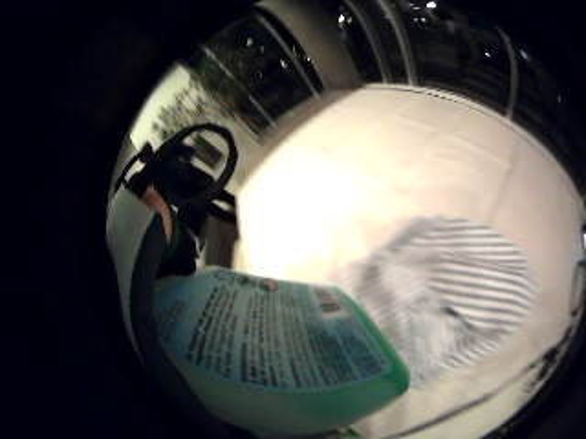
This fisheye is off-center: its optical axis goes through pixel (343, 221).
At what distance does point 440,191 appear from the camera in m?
0.239

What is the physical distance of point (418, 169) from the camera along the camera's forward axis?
0.283 metres

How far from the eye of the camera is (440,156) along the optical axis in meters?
0.276

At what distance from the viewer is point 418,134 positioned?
33.1 cm

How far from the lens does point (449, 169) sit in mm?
250

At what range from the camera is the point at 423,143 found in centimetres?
31.0

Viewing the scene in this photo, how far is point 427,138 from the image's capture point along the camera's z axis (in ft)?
1.032

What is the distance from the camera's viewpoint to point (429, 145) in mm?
302
